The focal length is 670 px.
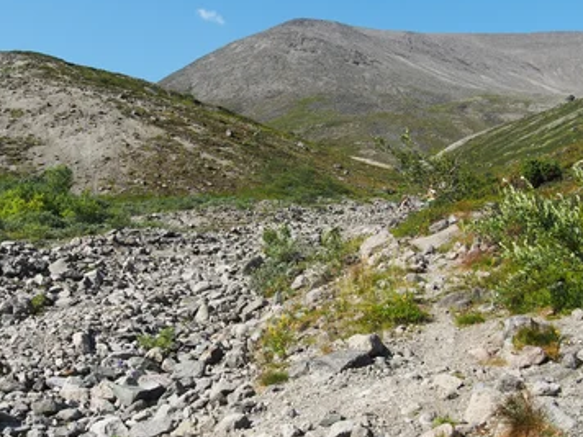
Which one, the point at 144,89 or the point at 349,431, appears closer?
the point at 349,431

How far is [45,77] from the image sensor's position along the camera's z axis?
62.5 m

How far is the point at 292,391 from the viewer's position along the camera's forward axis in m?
8.20

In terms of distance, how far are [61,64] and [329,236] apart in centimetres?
6610

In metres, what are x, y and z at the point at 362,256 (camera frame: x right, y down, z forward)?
(1.53, 0.83, 14.67)

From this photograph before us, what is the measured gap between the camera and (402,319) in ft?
32.5

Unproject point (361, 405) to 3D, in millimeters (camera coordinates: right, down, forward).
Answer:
(758, 2051, 7340)

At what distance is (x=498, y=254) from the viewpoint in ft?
37.8

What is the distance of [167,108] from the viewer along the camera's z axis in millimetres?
61906

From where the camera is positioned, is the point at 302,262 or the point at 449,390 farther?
the point at 302,262

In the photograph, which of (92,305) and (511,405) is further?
(92,305)

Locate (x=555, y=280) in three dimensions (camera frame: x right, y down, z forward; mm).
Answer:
(3643, 869, 9515)

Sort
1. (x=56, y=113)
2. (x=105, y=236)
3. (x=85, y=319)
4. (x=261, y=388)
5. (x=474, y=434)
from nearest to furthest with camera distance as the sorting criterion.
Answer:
(x=474, y=434)
(x=261, y=388)
(x=85, y=319)
(x=105, y=236)
(x=56, y=113)

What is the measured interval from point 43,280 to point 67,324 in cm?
411

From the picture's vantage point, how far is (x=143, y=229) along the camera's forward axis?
24.9 m

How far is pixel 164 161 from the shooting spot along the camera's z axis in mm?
45477

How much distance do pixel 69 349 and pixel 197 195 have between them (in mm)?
29896

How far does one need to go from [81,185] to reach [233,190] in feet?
31.7

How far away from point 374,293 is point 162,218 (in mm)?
19901

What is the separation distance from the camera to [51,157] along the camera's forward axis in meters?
45.4

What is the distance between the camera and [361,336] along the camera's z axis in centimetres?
908

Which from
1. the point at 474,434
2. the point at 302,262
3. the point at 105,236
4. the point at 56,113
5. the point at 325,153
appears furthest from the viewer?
the point at 325,153

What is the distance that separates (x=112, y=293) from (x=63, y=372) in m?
4.48
